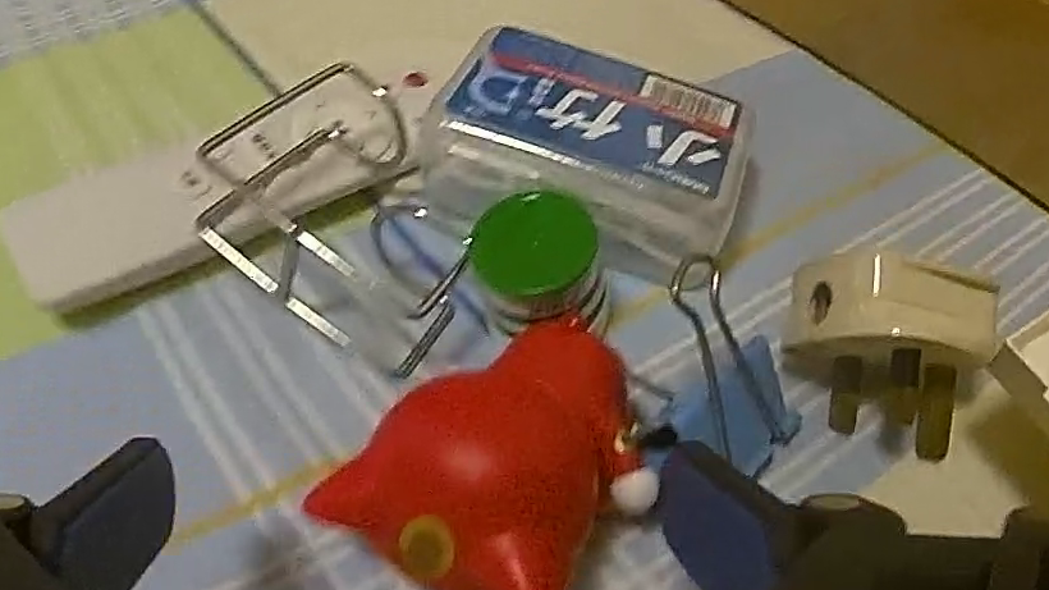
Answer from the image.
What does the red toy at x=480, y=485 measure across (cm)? The red toy at x=480, y=485: about 4.3 cm.
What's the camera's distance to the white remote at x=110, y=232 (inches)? I'd say 9.6 in.
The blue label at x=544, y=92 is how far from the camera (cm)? Approximately 25.5 cm.
